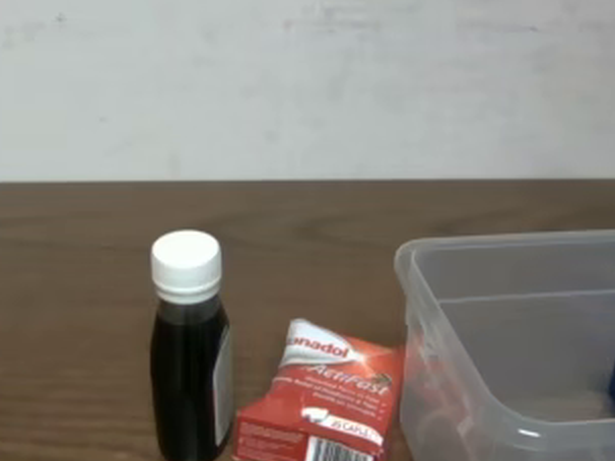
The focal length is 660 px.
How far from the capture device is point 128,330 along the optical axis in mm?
411

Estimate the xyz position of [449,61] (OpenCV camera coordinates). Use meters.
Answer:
(0.120, -0.144, 0.582)

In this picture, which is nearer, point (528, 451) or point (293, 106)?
point (528, 451)

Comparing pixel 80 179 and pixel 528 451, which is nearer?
pixel 528 451

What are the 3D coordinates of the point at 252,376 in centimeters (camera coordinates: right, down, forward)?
(-3.2, 8.5, 37.6)

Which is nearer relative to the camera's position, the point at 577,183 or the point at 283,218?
the point at 283,218

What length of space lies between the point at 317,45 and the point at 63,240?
26.4 centimetres

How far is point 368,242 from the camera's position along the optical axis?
20.64 inches

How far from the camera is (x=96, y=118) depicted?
0.580 m

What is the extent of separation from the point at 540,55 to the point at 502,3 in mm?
59

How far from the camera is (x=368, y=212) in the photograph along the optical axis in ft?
1.880

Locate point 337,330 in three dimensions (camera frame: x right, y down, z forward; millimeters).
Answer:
(19, 64, 420)

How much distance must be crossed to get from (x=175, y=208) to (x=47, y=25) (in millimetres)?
182

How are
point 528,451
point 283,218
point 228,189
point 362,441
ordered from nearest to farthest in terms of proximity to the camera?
point 528,451
point 362,441
point 283,218
point 228,189

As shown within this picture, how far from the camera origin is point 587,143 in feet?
2.066

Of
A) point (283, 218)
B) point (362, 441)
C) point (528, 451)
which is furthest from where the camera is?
point (283, 218)

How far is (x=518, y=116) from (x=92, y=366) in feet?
1.420

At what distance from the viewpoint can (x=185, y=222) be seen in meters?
0.548

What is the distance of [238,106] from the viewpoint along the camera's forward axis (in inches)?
23.04

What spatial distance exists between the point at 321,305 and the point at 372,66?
0.238 m

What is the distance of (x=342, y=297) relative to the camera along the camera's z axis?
0.454 metres

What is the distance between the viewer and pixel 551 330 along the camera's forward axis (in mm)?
327

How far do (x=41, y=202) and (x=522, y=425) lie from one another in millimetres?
481
